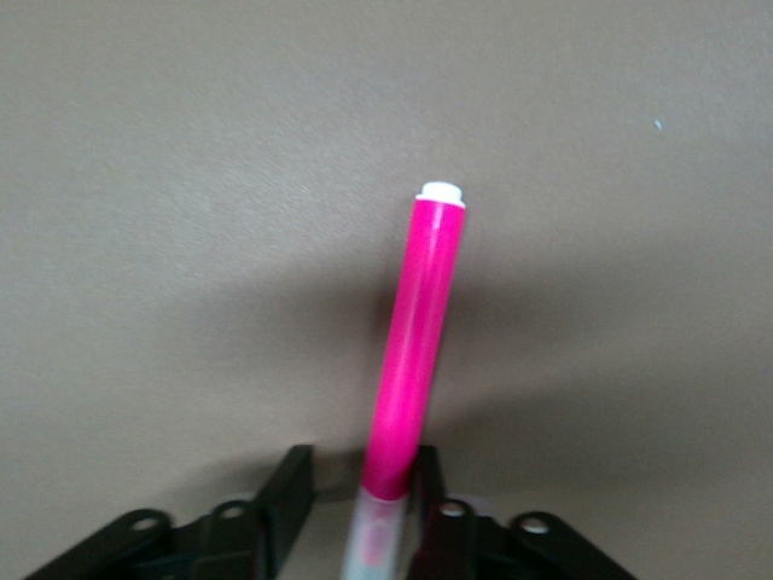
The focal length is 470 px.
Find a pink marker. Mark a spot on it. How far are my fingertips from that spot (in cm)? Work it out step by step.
Where the fingertips would meet: at (360, 472), depth ≈ 16.4 cm
Pink marker: at (439, 208), depth ≈ 12.7 cm
Forward = object depth − fingertip depth = 12.7 − 16.4 = -3.7 cm
Right of the fingertips ≈ 2.3 cm
Down from the fingertips ≈ -8.6 cm
Distance = √(forward² + right² + down²) = √((-3.7)² + 2.3² + (-8.6)²) = 9.6 cm
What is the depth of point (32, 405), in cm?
14.5
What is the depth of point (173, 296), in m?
0.14
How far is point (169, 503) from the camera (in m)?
0.15
